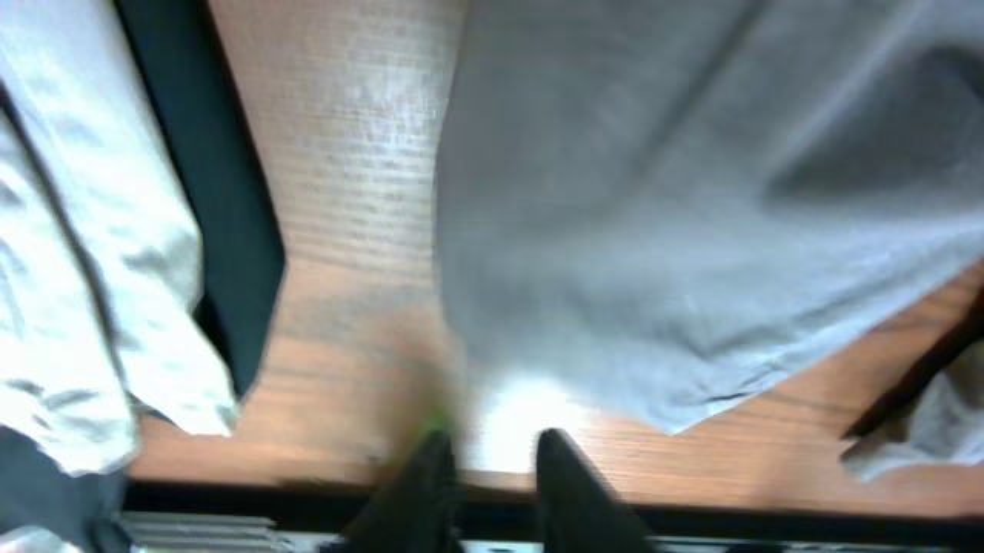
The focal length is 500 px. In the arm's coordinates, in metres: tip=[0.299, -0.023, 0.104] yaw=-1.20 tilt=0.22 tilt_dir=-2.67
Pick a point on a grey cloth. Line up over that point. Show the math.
Grey cloth: at (712, 154)
Spot straight below the gripper: (488, 172)
Offset right in the picture ≈ 0.082 m
Offset up in the picture ≈ 0.007 m
Picture right, in the arm's axes = (cos(yaw), sin(yaw)) = (cos(-1.20), sin(-1.20)) = (0.362, -0.932)
Picture up, in the arm's axes = (-sin(yaw), cos(yaw)) = (0.932, 0.362)
Move = offset right × picture right + offset up × picture up = 0.082 × (0.362, -0.932) + 0.007 × (0.932, 0.362) = (0.036, -0.074) m
Goal = tip + move = (0.299, -0.023) + (0.036, -0.074) = (0.335, -0.097) m
Length of the move = √(0.036² + (-0.074)²) = 0.082 m
Lined up before moving (within 0.02 m)? 0.082 ≥ 0.02, so no
